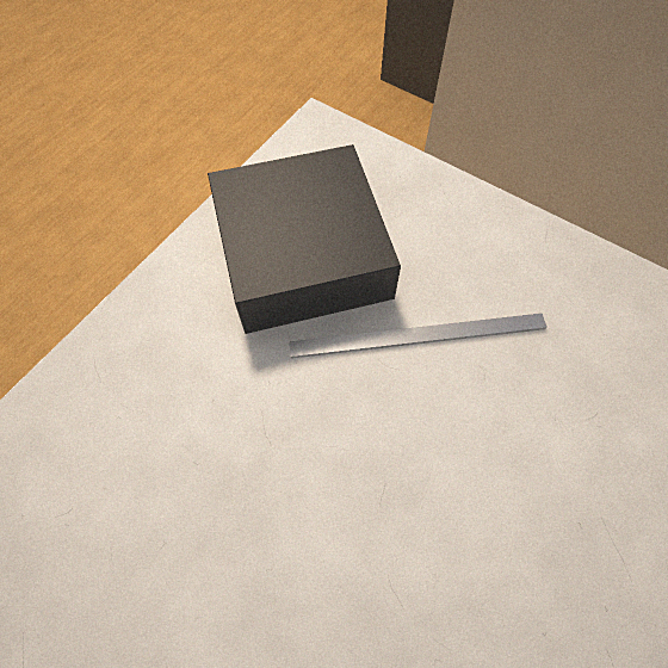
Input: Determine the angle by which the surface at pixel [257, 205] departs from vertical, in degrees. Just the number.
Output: 90
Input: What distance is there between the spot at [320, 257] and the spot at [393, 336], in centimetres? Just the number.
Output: 8.1
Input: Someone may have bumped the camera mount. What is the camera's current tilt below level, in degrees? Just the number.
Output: 63
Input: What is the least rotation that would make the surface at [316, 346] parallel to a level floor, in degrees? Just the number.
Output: 1
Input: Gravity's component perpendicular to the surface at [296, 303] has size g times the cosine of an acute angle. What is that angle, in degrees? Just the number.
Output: 90
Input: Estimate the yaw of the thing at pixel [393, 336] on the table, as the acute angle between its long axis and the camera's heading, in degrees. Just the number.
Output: 83
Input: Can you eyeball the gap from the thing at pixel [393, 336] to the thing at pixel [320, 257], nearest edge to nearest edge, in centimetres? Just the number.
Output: 1.6
